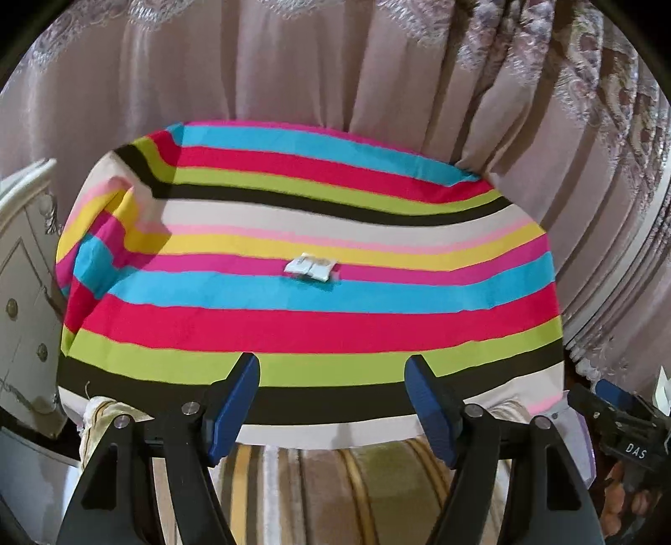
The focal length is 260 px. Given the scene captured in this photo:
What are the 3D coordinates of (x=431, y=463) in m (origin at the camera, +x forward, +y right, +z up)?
(0.174, 0.087, -0.156)

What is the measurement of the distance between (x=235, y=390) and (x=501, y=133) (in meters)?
0.717

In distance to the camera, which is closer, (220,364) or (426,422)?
(426,422)

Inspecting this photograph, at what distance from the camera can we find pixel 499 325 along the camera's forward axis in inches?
16.42

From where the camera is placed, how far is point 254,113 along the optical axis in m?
0.511

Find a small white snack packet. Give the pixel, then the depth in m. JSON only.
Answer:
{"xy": [311, 267], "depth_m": 0.373}

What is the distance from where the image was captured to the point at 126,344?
0.236m

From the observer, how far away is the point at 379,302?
392mm

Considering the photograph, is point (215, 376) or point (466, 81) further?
point (466, 81)

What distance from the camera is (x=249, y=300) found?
336 millimetres

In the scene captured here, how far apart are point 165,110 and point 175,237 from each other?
0.397 m

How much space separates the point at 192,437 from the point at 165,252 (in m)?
0.388

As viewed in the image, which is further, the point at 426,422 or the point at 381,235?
the point at 381,235

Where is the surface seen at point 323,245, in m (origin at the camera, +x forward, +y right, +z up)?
(0.463, -0.016, 0.070)

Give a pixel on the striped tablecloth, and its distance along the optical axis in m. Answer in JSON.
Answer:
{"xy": [293, 327], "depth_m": 0.323}

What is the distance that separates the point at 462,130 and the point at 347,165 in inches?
12.67

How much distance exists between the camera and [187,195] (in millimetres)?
429

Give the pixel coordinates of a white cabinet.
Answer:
(21, 273)

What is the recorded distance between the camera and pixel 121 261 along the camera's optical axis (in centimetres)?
31.1

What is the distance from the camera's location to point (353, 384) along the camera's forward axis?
28.6 cm
